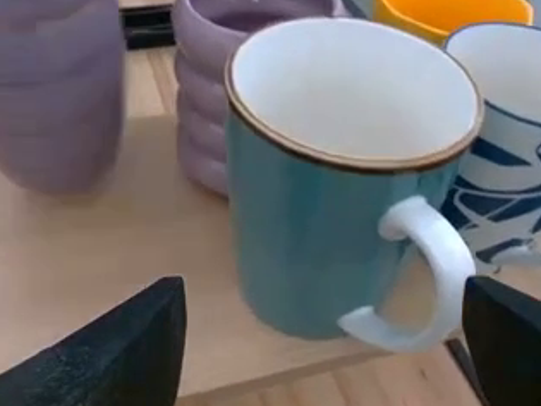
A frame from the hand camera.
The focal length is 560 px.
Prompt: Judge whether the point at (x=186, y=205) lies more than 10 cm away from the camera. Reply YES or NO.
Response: YES

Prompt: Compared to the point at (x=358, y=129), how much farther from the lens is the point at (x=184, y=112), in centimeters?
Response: By about 11.2 cm.

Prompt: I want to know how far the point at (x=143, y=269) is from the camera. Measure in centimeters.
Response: 28.7 cm or so.

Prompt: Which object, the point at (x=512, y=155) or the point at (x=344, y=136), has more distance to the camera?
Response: The point at (x=512, y=155).

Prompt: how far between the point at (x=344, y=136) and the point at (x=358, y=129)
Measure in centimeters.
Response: Approximately 0.7 cm.

